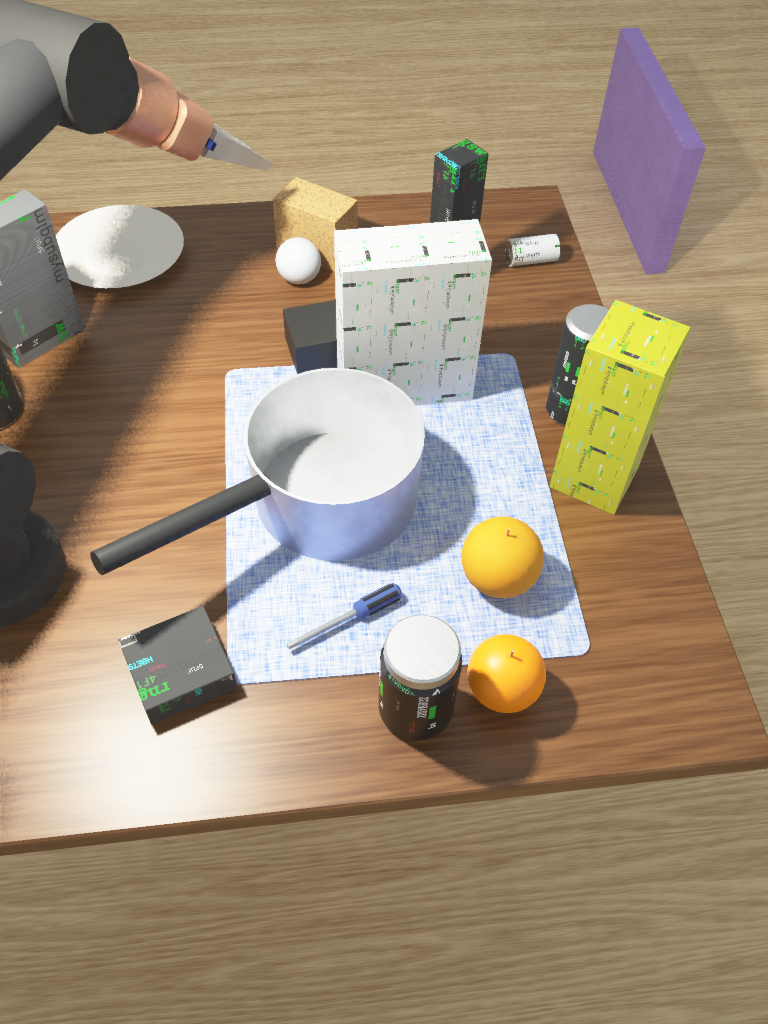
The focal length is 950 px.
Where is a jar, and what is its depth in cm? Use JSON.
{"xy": [419, 677], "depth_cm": 72.9}
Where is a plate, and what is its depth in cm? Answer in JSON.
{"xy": [119, 246], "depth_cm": 119.3}
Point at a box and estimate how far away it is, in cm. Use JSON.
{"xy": [177, 664], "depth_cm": 82.1}
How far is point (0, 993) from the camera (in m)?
1.278
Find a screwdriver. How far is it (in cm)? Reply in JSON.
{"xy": [358, 610], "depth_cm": 87.2}
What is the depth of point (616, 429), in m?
0.877
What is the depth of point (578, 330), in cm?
93.2
